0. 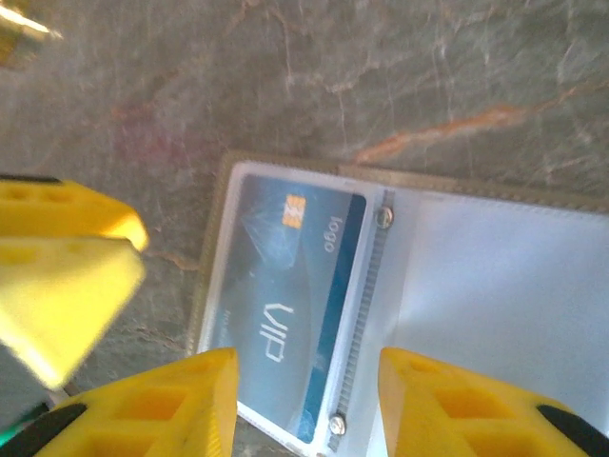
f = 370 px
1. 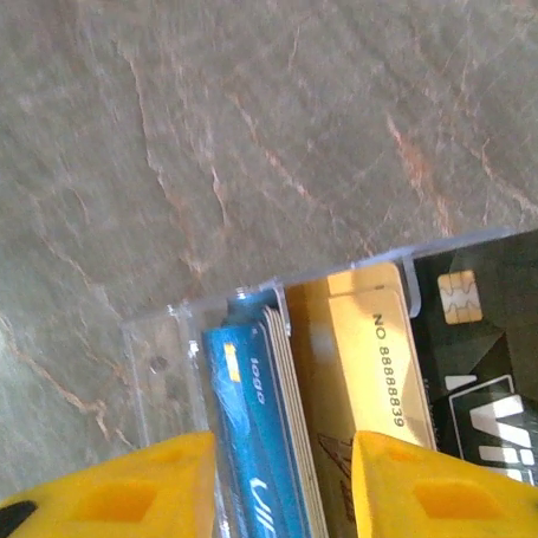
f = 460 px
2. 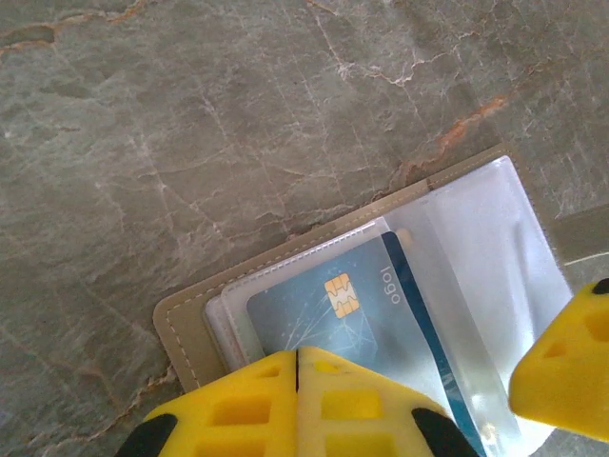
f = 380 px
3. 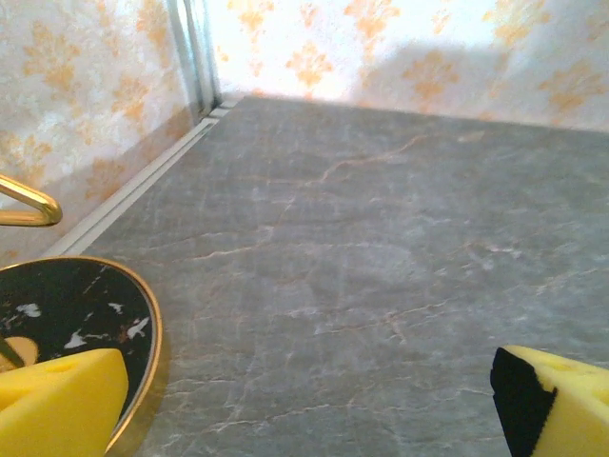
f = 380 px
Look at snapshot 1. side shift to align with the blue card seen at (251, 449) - 1.0 cm to the left
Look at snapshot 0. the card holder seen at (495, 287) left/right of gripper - right
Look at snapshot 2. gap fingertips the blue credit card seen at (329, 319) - 2.0 cm
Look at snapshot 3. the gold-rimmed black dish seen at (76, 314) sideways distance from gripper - 12.5 cm to the left
